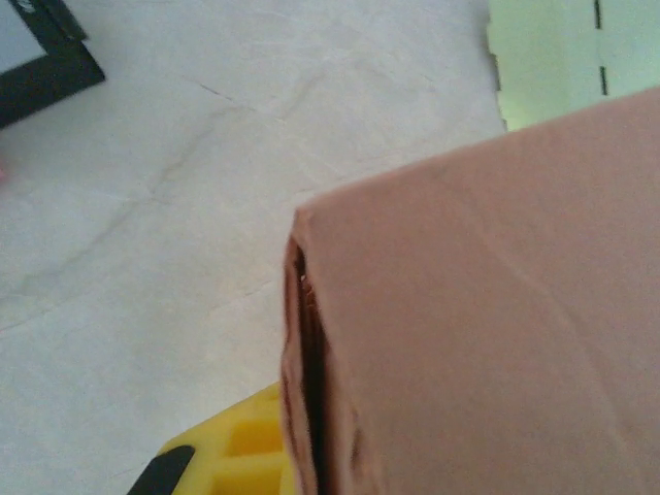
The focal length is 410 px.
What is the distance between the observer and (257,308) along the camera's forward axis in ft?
0.74

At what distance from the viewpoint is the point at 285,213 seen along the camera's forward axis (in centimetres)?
23.4

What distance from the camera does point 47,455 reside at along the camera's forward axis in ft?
0.63

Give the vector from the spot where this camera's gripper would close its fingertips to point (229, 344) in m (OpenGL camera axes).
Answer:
(-0.053, -0.017, -0.129)

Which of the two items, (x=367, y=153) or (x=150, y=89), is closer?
(x=150, y=89)

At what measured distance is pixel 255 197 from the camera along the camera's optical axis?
9.04 inches

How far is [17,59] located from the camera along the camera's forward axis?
161mm

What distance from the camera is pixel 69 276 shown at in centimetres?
19.9

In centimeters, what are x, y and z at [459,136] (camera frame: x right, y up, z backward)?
(9.2, 7.6, -27.5)

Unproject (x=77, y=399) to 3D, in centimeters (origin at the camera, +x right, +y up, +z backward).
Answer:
(-12.2, -7.4, -19.8)

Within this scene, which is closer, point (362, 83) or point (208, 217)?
point (208, 217)

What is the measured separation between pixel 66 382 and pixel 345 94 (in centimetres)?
22.0

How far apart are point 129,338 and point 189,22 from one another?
174mm

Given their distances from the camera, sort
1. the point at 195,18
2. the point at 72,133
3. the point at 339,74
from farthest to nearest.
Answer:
1. the point at 339,74
2. the point at 195,18
3. the point at 72,133

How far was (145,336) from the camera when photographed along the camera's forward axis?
0.685 ft

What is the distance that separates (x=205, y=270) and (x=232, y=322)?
32 mm

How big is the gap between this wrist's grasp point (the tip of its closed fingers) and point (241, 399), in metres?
0.14

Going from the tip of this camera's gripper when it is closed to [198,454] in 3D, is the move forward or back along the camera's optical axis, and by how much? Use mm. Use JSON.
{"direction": "back", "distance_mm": 32}

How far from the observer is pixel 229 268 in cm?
22.3

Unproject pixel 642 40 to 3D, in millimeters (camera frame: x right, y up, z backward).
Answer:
(235, 153, -296)

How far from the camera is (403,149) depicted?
26.1 centimetres

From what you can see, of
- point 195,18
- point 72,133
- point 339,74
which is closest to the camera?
point 72,133

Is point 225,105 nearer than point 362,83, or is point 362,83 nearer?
point 225,105

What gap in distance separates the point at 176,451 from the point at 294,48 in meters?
0.23

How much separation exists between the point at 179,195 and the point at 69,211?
0.05m

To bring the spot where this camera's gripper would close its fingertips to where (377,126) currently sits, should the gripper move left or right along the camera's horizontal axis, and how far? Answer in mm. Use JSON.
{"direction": "right", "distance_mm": 33}

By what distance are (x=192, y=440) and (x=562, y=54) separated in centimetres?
31.3
